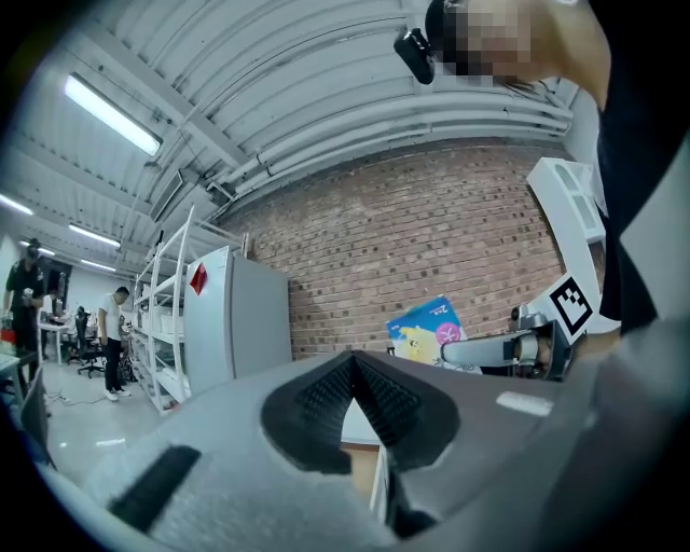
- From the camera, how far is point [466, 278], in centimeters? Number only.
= 89.8
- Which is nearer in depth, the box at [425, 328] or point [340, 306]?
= box at [425, 328]
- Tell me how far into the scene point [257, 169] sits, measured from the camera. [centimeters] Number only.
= 136.9
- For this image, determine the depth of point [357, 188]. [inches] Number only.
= 50.5
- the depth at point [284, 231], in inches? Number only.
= 55.8
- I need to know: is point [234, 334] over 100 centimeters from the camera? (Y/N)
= N
